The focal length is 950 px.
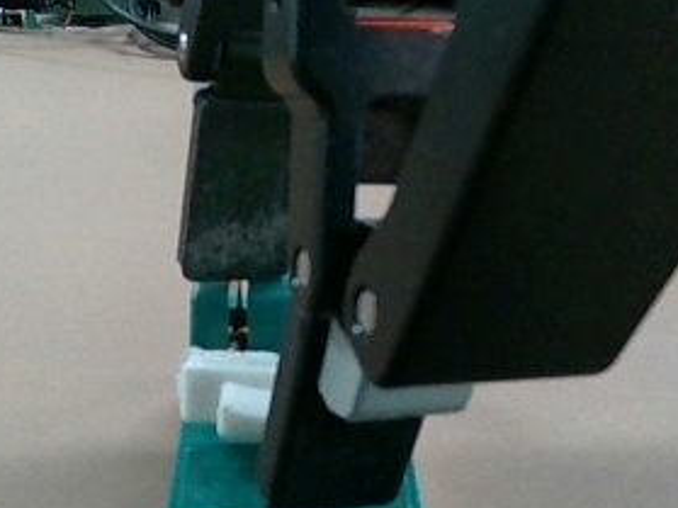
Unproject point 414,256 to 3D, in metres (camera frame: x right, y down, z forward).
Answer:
(0.008, 0.000, 0.102)

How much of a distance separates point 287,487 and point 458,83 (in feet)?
0.223

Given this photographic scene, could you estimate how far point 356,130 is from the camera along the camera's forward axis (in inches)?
4.80

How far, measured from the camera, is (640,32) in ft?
0.277

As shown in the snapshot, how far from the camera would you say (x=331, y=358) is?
0.412ft

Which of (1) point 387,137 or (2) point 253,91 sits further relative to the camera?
(2) point 253,91

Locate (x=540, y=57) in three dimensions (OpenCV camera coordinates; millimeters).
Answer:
(17, -17, 84)

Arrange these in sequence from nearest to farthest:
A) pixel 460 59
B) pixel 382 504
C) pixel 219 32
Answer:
pixel 460 59 < pixel 382 504 < pixel 219 32

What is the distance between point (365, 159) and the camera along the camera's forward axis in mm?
152

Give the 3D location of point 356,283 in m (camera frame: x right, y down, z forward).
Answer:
(0.002, 0.004, 0.116)

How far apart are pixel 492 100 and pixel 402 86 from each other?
0.036 m

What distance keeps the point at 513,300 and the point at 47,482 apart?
0.458ft

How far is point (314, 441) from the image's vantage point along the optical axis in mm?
129

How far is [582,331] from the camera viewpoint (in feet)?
0.360

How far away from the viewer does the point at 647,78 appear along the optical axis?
0.088 metres

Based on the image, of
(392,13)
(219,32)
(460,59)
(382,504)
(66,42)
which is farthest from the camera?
(66,42)

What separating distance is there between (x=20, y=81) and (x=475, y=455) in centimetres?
38.1

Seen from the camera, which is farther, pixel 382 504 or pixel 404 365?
pixel 382 504

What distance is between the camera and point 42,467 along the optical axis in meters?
0.210

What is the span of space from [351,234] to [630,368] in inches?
6.01

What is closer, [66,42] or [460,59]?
[460,59]

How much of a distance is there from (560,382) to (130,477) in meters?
0.113

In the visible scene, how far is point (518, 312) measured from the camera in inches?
4.14
